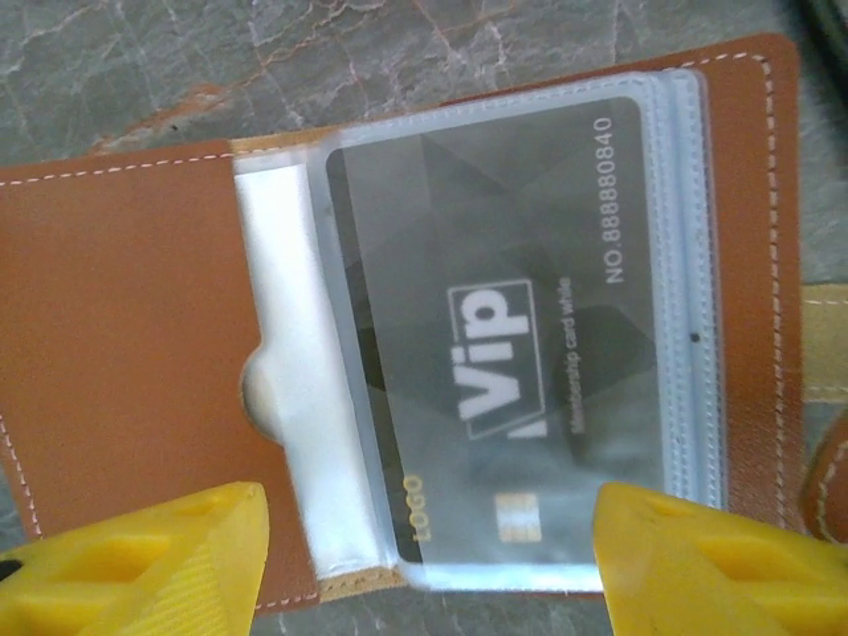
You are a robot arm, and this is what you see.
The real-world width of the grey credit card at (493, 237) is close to 54 millimetres.
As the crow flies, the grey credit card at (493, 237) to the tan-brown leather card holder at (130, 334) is 76 millimetres.
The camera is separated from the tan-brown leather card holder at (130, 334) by 105 millimetres.
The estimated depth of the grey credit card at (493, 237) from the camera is 88 millimetres.
